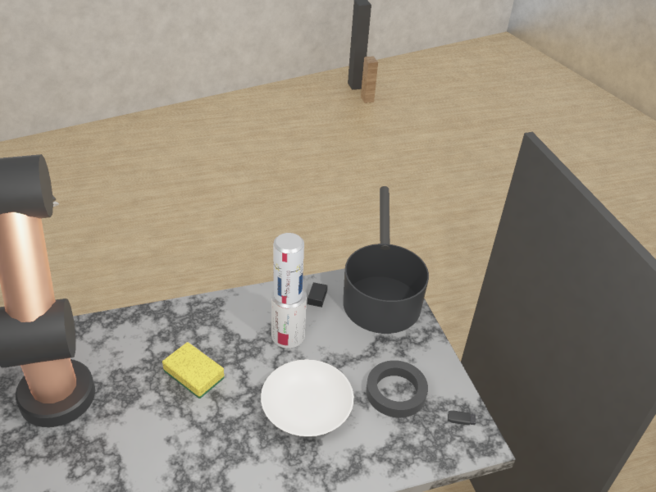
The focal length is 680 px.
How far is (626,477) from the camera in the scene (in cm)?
202.7

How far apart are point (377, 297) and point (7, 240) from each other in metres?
0.729

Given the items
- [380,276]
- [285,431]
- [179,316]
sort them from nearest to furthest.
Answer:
[285,431] → [179,316] → [380,276]

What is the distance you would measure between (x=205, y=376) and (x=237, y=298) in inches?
9.10

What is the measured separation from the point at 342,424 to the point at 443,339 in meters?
0.292

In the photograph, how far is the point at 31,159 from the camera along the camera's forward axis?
3.403ft

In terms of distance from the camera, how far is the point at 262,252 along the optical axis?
8.838 feet

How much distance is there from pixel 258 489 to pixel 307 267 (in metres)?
1.559

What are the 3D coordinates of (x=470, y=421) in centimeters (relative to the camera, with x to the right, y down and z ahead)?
(25.3, 31.3, 122.0)

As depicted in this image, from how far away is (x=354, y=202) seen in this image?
2.966 metres

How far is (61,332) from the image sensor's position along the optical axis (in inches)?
42.28

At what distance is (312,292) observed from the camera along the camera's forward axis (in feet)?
4.687

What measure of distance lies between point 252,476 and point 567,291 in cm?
71.2

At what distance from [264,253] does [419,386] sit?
4.951ft

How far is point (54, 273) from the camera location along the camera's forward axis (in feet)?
8.358

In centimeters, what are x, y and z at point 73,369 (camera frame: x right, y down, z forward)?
(-44.6, 21.6, 120.0)

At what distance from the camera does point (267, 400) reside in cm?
121.9

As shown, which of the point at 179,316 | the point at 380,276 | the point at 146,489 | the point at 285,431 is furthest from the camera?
the point at 380,276

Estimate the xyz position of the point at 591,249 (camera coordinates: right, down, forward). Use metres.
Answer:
(0.491, 0.007, 1.276)

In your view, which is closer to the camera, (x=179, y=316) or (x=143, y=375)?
(x=143, y=375)

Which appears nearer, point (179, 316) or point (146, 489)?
point (146, 489)

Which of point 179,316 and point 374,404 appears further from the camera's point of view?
point 179,316

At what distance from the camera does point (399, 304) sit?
1.324 meters
